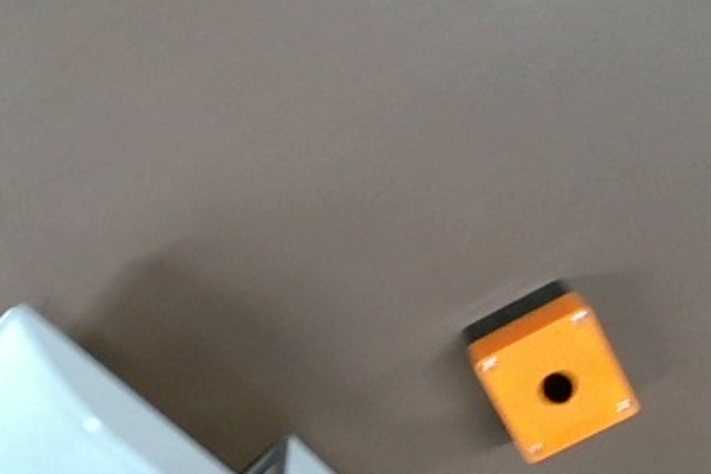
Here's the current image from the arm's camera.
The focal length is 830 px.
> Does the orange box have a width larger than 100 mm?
no
